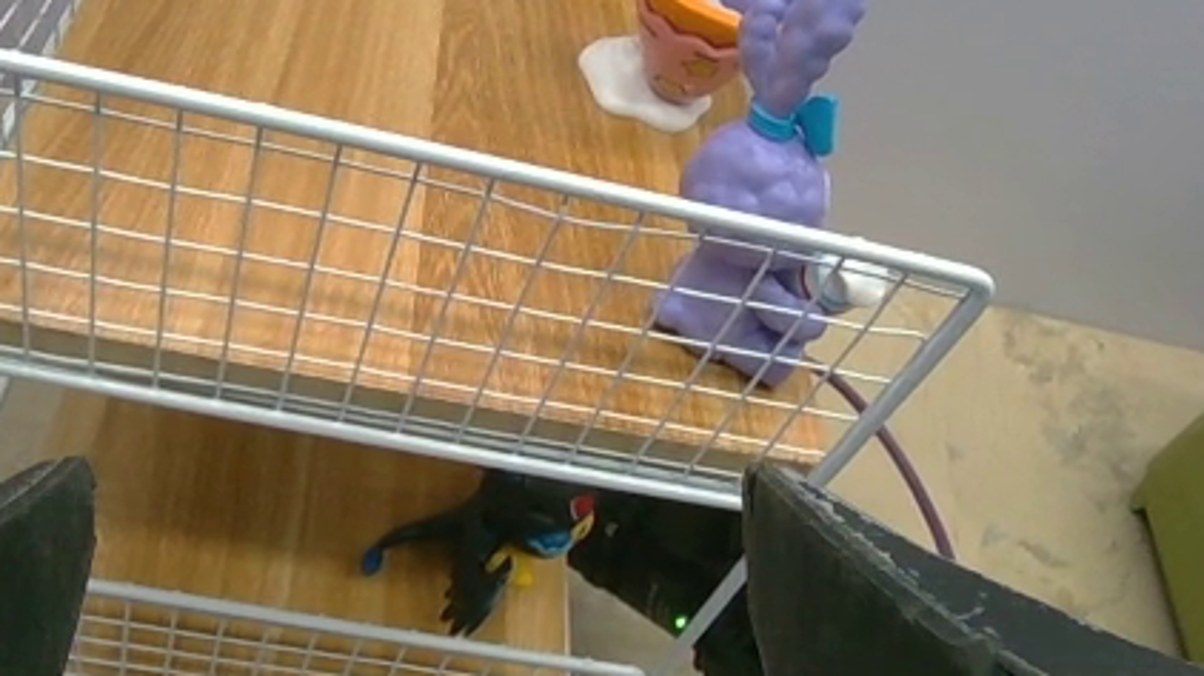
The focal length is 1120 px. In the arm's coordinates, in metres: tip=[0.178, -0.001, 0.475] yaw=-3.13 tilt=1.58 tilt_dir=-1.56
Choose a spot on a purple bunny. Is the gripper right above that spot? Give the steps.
Purple bunny: at (751, 303)
Going straight down, the gripper lands at: (345, 663)
Gap right in the picture ≈ 0.079 m
Gap up in the picture ≈ 0.080 m
Picture right, in the arm's axes = (cos(yaw), sin(yaw)) = (cos(-3.13), sin(-3.13)) = (-1.000, -0.012)
Picture up, in the arm's axes = (-sin(yaw), cos(yaw)) = (0.012, -1.000)
Move = gap right * picture right + gap up * picture up = 0.079 * (-1.000, -0.012) + 0.080 * (0.012, -1.000) = (-0.078, -0.081) m
Goal = tip + move = (0.178, -0.001) + (-0.078, -0.081) = (0.100, -0.082) m
Length of the move = sqrt((-0.078)^2 + (-0.081)^2) = 0.112 m
Lined up (within 0.02 m)? 0.112 >= 0.02, so no
